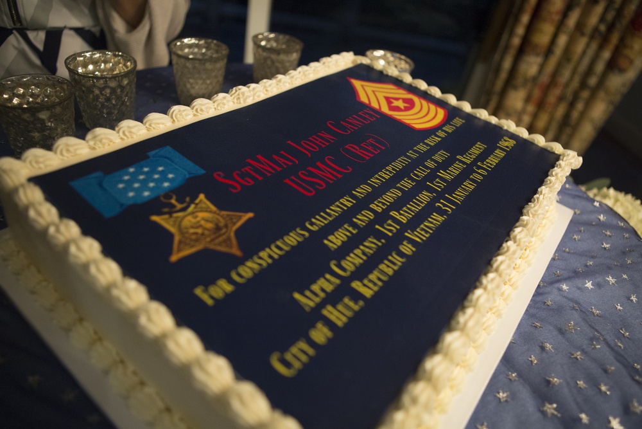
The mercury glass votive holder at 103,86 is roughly 0.07 m across.
